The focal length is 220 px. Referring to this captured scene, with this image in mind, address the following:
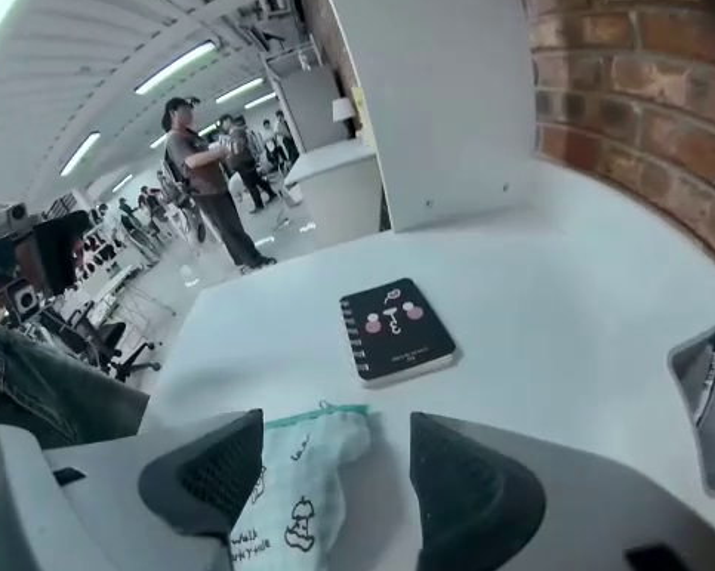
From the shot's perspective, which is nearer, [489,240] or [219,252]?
[489,240]

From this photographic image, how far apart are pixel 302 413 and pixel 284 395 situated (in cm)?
2.8

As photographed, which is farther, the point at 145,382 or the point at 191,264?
the point at 191,264

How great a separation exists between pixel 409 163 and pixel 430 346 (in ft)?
0.76

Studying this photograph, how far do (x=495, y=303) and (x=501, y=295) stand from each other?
14mm

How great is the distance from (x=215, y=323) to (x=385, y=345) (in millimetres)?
246

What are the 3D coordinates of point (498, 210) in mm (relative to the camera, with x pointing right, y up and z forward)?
(217, 118, 315)

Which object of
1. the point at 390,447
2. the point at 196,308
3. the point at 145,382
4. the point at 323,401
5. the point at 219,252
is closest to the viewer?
the point at 390,447

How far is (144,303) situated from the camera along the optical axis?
2354 millimetres

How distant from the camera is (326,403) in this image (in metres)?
0.16

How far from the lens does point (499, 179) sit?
29.5cm

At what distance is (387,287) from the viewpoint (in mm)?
234

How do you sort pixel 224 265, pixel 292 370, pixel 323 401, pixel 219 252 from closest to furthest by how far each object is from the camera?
pixel 323 401
pixel 292 370
pixel 224 265
pixel 219 252

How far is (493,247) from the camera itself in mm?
254

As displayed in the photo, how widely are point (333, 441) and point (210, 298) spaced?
1.068ft

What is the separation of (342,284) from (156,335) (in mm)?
2508

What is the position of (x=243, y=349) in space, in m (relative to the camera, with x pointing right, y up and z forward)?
(-0.128, -0.072, 0.226)

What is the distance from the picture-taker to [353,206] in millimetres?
1148

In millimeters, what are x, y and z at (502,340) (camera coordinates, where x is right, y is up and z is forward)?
(118, -43, 163)

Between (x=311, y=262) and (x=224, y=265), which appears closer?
(x=311, y=262)

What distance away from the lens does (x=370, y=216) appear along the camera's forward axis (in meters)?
1.19

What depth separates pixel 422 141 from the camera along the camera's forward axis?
258 mm

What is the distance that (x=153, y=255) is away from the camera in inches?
134.68
